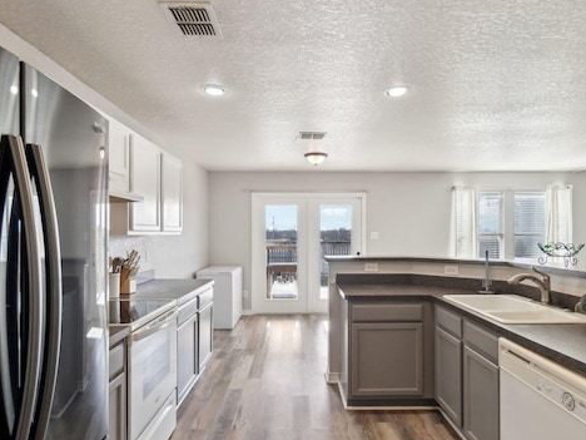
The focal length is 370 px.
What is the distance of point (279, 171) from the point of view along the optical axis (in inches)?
249

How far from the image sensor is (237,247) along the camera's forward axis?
21.0 feet

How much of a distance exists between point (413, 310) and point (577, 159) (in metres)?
4.42

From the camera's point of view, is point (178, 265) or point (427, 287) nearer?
point (427, 287)

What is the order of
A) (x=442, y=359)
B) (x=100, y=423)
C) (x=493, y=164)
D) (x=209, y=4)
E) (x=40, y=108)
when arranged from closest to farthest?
(x=40, y=108), (x=100, y=423), (x=209, y=4), (x=442, y=359), (x=493, y=164)

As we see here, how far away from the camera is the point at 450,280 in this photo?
307 centimetres

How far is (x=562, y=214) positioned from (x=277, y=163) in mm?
4965

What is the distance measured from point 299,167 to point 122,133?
3684 mm

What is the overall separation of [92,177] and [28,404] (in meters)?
0.71

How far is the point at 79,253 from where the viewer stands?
116 centimetres

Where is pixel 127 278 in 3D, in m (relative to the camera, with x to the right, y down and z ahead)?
(-1.25, 0.45, 2.83)

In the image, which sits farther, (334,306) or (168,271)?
(168,271)

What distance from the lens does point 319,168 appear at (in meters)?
6.11

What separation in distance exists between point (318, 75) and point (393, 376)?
2.23 m

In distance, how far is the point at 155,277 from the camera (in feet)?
13.0

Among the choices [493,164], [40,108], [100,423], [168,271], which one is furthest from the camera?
[493,164]

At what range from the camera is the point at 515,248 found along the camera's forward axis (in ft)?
20.9

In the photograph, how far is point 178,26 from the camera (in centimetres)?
195

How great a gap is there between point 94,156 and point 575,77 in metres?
2.93

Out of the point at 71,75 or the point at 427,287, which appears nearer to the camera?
the point at 71,75

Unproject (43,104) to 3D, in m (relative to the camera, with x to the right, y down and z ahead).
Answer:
(-0.66, -0.30, 1.02)

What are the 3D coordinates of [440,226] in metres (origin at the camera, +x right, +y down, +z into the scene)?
(2.57, 0.12, 6.40)

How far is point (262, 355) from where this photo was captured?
13.5ft
